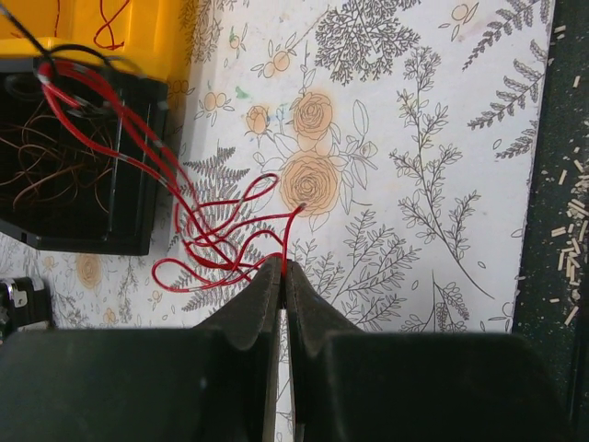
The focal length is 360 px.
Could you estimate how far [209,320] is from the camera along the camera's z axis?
0.084 metres

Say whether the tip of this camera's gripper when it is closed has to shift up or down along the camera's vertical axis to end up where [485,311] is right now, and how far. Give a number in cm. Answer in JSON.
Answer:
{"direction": "down", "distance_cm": 2.4}

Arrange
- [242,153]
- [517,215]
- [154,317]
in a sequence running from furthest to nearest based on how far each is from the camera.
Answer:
1. [154,317]
2. [242,153]
3. [517,215]

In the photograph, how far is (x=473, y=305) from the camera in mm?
176

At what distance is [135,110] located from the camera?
0.235m

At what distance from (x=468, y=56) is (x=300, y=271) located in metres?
0.137

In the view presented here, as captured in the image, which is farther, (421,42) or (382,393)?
(421,42)

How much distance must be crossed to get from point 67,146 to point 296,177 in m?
0.223

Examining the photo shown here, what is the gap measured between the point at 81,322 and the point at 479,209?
1.150 feet

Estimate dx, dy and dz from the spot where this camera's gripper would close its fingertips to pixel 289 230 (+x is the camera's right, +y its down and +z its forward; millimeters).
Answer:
(3, -14, 74)

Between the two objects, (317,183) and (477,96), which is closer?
(477,96)

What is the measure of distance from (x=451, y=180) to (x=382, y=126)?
46 millimetres

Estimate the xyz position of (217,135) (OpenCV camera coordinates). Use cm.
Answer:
(-4.9, -6.2, 25.3)

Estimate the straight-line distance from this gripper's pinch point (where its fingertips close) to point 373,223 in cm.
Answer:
7.3

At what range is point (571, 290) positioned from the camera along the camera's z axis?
17.0 cm

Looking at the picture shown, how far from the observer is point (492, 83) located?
6.67 inches

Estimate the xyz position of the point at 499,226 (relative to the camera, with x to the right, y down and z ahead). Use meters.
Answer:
(0.100, 0.001, 0.170)

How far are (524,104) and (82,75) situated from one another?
24.4cm

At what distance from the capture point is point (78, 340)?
0.034m

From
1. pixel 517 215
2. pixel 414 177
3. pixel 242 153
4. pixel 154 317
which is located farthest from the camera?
pixel 154 317

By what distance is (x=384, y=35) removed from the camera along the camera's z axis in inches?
7.63

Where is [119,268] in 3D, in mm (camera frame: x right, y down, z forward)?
(-146, 38, 312)

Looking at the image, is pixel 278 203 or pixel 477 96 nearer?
pixel 477 96

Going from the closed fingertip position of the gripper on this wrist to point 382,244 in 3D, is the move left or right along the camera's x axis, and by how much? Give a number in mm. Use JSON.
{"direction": "right", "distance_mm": 53}

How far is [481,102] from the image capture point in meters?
0.172

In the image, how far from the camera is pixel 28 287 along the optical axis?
13.70 inches

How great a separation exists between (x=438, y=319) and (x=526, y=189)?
2.97 inches
